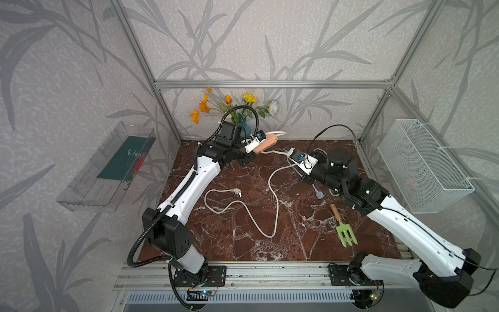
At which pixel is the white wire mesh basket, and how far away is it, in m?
(431, 185), 0.626 m
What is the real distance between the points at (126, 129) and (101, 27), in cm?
36.4
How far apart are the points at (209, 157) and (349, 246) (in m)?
0.711
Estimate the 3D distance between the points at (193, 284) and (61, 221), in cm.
46.1
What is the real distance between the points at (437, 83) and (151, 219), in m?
1.070
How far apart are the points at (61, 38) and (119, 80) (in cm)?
22.3
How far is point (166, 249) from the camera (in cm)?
45.3
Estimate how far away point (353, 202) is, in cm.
46.5
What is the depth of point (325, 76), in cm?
95.4
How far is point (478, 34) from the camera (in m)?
0.605
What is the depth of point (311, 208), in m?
0.940
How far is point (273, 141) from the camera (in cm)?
78.0
